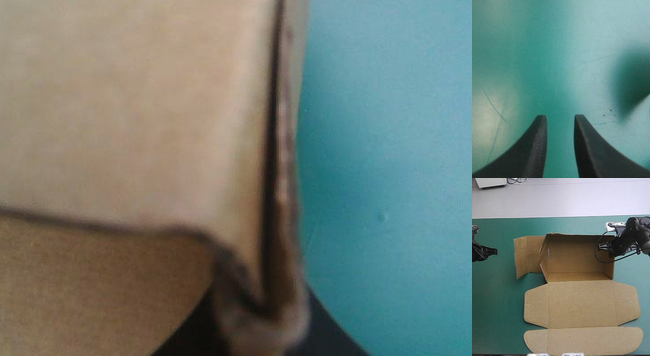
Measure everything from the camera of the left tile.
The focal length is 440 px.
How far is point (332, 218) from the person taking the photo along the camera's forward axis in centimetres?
22.7

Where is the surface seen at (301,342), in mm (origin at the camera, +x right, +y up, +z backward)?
(12, -29, -79)

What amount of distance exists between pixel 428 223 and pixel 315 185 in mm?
59

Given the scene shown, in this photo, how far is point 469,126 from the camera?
0.683 ft

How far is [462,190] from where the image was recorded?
21.3 centimetres

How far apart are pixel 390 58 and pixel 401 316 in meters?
0.130

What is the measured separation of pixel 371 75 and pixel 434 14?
0.125 ft

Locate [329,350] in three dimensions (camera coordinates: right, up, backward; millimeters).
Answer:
(16, -29, -76)

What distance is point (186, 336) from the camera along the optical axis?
81mm

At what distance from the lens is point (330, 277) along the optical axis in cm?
23.1

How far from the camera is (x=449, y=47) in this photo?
0.672ft

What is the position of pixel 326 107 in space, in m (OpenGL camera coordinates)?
(0.045, 0.035, -0.220)

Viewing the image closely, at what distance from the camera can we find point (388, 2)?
20.7cm

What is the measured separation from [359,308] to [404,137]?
0.298 ft

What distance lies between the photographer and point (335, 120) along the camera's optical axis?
0.221 metres

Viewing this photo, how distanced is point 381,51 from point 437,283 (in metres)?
0.118

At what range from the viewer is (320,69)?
0.717 feet

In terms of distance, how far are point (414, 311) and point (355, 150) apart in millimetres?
88
